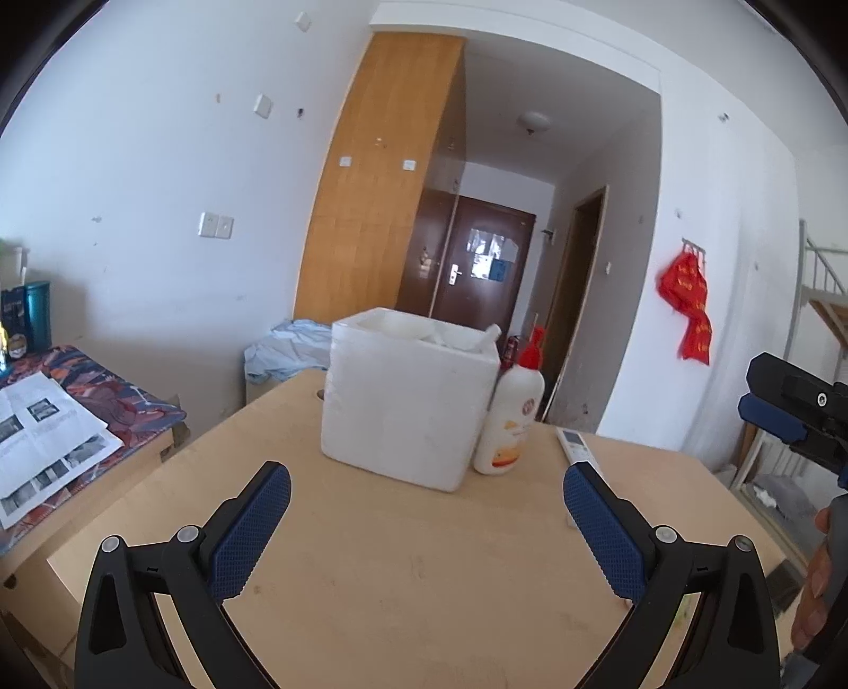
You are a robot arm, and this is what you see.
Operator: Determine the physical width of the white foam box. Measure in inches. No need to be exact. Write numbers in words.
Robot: seven inches
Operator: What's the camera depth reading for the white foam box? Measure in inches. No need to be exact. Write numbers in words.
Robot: thirteen inches
